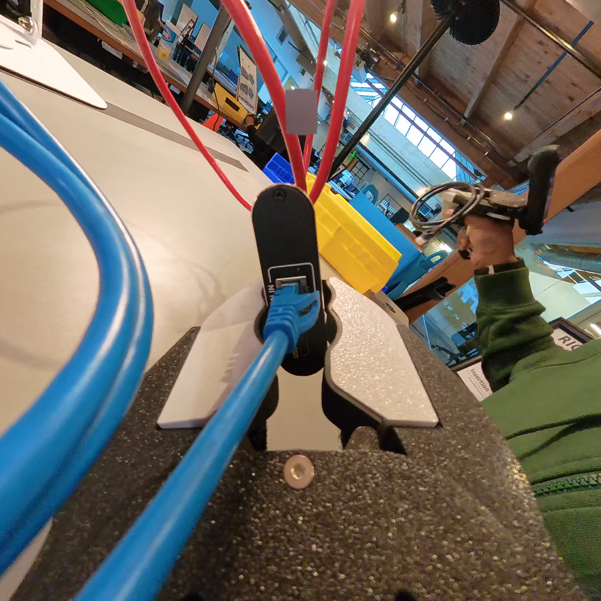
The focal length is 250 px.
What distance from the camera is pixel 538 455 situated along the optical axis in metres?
0.217

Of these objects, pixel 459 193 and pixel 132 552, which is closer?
pixel 132 552

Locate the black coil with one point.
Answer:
[435,208]

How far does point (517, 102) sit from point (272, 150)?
444.3cm

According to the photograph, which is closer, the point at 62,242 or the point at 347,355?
the point at 347,355

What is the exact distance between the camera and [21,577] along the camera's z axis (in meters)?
0.080

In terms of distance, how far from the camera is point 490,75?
3.582 meters

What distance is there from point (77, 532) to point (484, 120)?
6805 mm

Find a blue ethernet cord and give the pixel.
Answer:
(286, 317)

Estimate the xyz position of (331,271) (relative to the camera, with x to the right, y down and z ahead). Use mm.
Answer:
(63, -60, 523)

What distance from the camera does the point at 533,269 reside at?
4090mm

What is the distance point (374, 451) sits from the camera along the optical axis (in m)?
0.056

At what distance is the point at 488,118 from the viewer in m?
4.672

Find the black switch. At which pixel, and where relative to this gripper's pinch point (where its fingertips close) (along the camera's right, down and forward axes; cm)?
[284,247], offset (-0.6, -1.1, -4.3)

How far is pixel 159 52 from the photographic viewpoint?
5.462 ft

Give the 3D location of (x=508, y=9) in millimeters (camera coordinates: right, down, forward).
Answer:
(2259, -3156, 2738)

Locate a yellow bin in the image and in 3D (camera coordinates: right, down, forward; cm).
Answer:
(354, 243), at (11.0, -11.5, 51.5)

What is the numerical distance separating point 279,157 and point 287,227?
822 mm

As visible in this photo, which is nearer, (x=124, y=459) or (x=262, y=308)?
(x=124, y=459)

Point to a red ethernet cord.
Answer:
(338, 91)

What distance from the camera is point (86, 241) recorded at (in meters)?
0.182

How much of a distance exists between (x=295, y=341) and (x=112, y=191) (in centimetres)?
26.4

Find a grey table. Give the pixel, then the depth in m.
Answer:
(169, 213), 0.279 m
